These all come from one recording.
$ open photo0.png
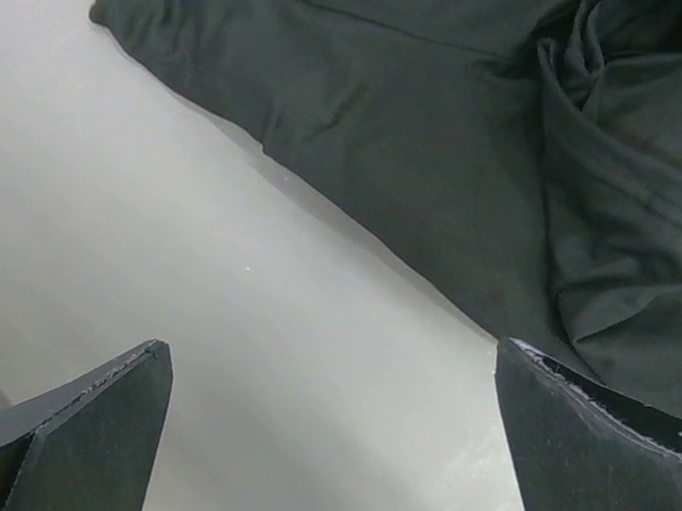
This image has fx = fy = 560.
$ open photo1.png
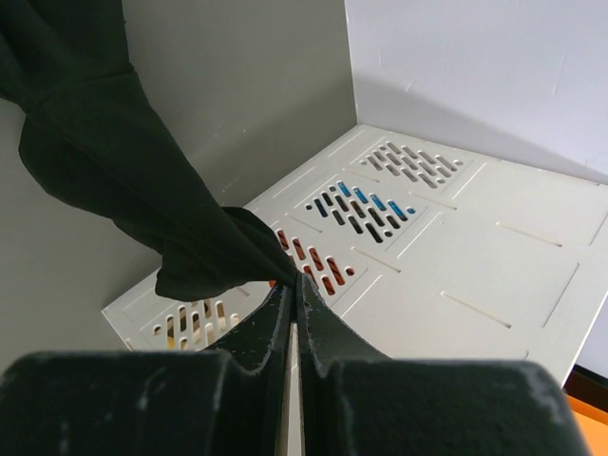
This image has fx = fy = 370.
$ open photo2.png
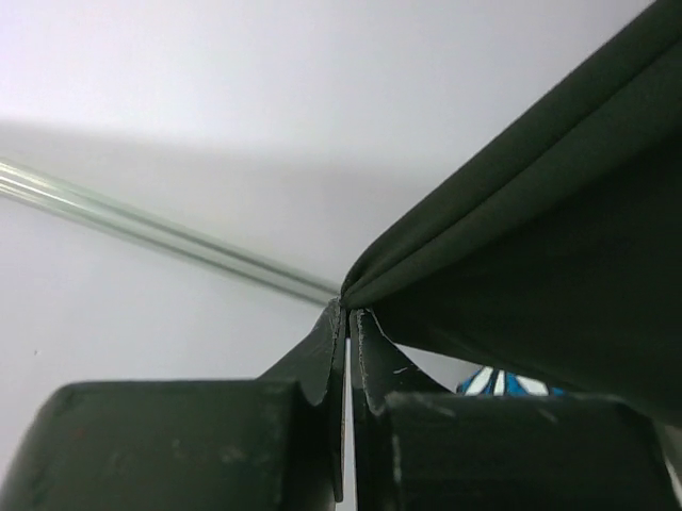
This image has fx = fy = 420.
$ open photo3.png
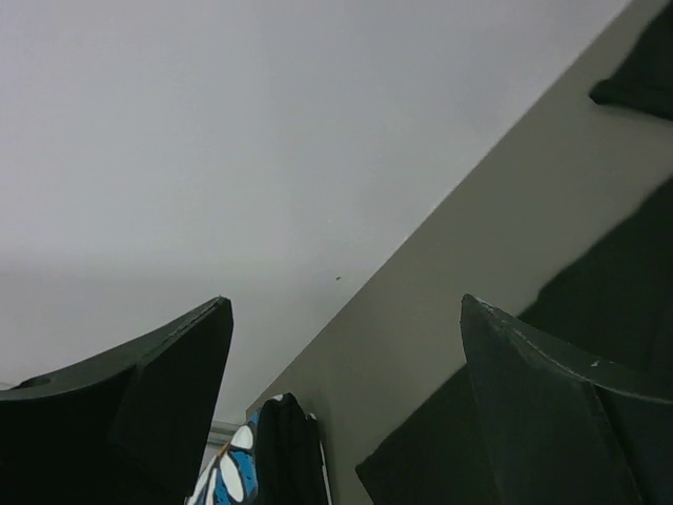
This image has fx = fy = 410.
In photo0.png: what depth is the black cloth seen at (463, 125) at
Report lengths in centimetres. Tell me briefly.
27.7cm or so.
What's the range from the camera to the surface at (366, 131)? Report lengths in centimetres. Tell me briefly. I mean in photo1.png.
Somewhere near 41.6cm.
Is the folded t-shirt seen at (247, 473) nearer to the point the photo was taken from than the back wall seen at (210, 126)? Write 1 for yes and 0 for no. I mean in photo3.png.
0
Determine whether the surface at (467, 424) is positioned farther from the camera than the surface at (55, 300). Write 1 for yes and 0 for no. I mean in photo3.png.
0
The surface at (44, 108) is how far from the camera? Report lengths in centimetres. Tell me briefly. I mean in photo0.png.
32.5cm.
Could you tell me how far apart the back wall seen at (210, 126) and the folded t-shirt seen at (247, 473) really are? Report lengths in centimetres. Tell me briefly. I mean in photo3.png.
Just about 35.4cm.
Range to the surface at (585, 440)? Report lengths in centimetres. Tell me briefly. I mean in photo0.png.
It's about 9.5cm away.
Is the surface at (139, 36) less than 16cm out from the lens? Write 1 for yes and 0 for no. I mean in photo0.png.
0
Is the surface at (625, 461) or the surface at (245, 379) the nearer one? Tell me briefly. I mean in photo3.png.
Pretty sure it's the surface at (625, 461).
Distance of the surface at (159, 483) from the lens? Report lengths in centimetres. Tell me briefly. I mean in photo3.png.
Estimated at 9.3cm.
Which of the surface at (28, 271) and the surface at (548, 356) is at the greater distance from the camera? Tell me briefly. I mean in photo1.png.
I think the surface at (28, 271).
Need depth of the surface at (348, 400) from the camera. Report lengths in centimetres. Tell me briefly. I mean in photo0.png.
The depth is 28.5cm.
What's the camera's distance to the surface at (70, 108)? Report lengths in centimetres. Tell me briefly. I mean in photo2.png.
Its depth is about 43.2cm.
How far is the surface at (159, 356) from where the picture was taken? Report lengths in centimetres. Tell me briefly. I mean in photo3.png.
About 9.3cm from the camera.
